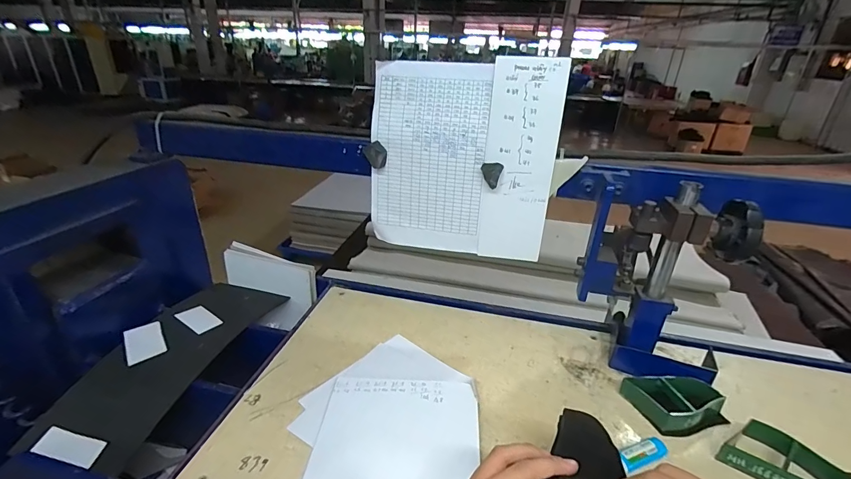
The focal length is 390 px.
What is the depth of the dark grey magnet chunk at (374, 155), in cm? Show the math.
Edge pixels: (368, 143), (384, 166)
True size ~ 4.5 cm
Size in pixels = sqrt((384 - 368)**2 + (166 - 143)**2) = 28 px
Depth = focal length * true size / size in pixels = 390 * 4.5 / 28 = 62.7 cm
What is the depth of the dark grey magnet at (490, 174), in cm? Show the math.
Edge pixels: (492, 162), (492, 189)
True size ~ 4.1 cm
Size in pixels = 189 - 162 = 27 px
Depth = focal length * true size / size in pixels = 390 * 4.1 / 27 = 59.2 cm
